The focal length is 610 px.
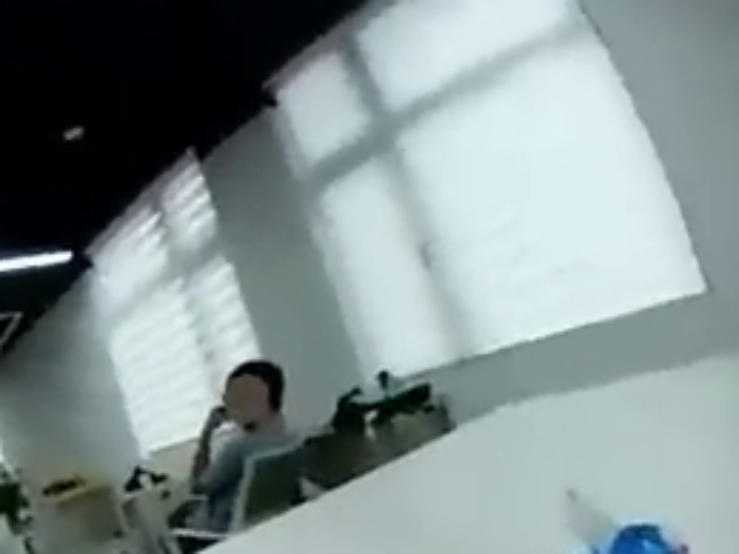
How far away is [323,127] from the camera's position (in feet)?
10.431

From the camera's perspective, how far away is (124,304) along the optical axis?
14.663 ft

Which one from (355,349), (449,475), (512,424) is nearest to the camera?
(449,475)

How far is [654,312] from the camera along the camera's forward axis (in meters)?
2.162

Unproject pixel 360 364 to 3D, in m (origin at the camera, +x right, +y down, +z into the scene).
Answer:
(-0.045, 0.449, 3.112)

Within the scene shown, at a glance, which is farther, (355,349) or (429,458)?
(355,349)

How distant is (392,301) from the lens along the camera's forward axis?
297.4 cm

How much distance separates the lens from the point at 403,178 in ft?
9.506

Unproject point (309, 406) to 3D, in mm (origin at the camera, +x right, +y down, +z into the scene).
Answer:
(-336, 728, 3331)

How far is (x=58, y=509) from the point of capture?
2.673 meters

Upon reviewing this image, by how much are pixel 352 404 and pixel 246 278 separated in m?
1.278

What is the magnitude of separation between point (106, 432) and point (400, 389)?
3092 mm

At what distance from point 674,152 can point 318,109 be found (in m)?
1.838

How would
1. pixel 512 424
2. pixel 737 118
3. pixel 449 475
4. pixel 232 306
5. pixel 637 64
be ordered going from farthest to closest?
pixel 232 306 → pixel 637 64 → pixel 737 118 → pixel 512 424 → pixel 449 475

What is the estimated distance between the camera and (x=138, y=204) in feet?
14.053

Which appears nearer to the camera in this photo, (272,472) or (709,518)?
(709,518)

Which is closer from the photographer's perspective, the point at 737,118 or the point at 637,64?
the point at 737,118

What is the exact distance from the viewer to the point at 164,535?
2.807 metres

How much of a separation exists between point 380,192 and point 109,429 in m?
3.100

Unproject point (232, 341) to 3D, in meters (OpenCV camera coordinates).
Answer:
(-0.853, 0.394, 3.697)

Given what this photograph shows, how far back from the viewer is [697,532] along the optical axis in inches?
18.81

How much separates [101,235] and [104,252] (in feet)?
0.528

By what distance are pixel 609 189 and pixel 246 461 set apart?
6.019ft
